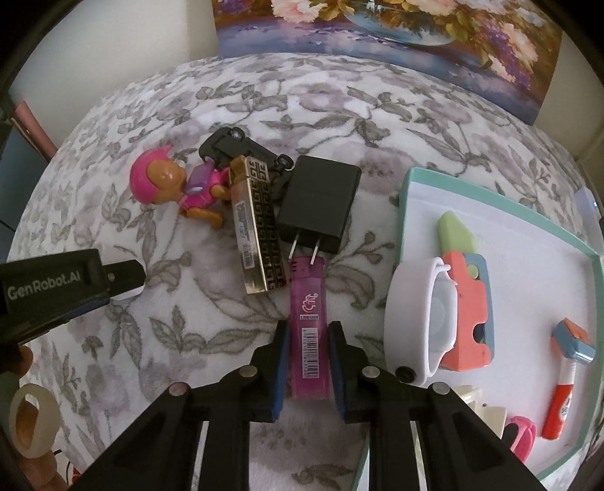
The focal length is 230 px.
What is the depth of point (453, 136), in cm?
17.5
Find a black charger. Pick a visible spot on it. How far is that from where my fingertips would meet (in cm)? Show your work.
Where the fingertips would meet: at (307, 330), depth ≈ 12.9 cm
Black charger: at (319, 196), depth ≈ 12.4 cm
Forward = object depth - fingertip depth = 12.4 - 12.9 = -0.5 cm
Right of the fingertips ≈ 0.7 cm
Down from the fingertips ≈ -7.5 cm
Total distance = sqrt(forward^2 + right^2 + down^2) = sqrt((-0.5)^2 + 0.7^2 + (-7.5)^2) = 7.5 cm
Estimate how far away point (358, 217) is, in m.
0.149
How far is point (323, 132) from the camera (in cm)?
17.7
